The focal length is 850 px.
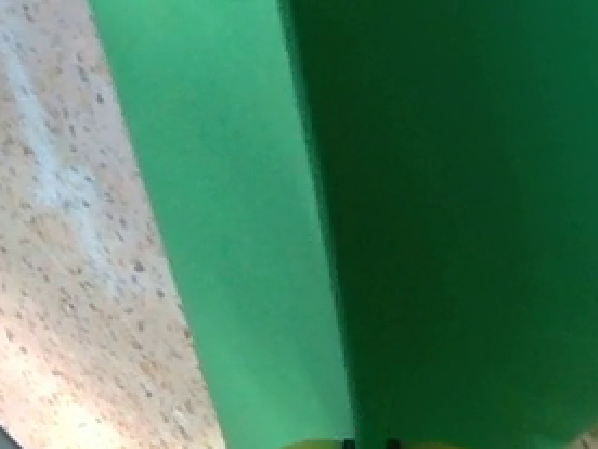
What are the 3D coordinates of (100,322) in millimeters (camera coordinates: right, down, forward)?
(-48, 24, 214)

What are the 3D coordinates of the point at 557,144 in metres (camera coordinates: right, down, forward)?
(0.024, -0.007, 0.077)

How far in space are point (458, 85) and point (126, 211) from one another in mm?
111

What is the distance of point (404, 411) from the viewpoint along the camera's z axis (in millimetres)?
93

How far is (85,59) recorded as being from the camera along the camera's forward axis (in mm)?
161

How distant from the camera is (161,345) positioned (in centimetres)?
19.0

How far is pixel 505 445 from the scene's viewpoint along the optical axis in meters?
0.095

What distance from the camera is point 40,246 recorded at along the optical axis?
0.229m

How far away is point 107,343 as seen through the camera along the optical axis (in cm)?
21.8

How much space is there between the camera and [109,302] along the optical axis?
0.205m

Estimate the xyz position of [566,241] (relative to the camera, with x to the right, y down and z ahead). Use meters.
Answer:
(0.026, 0.002, 0.080)

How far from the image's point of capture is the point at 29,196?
218 millimetres

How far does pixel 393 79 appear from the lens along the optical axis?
7.7 cm
